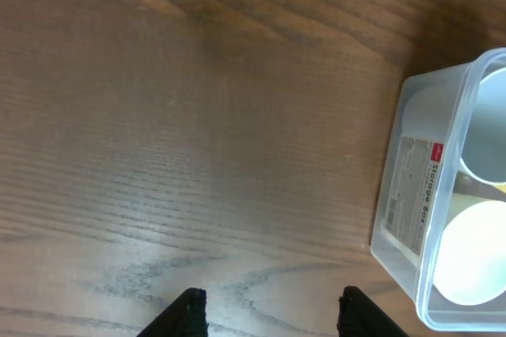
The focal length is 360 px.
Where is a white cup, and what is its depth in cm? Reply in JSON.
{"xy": [484, 249], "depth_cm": 24.7}
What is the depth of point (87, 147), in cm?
26.6
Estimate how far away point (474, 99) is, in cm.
21.2
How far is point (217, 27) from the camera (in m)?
0.266
